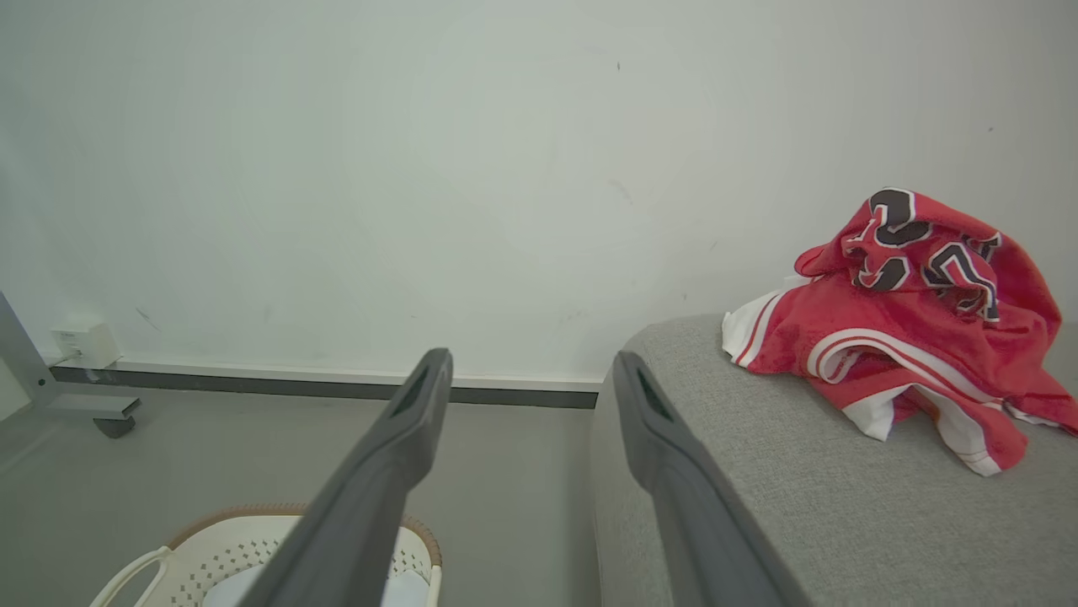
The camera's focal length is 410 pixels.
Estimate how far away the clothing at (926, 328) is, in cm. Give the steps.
Actual span ≈ 14.9 cm
Edge pixels: (868, 435), (984, 223)
Apparent span = √((984 − 868)² + (435 − 223)²) = 242 px
Depth = focal length × actual span ÷ apparent span = 410 × 14.9 ÷ 242 = 25.2 cm
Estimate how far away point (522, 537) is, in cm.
59.8
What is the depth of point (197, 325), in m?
0.799
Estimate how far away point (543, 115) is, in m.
0.586
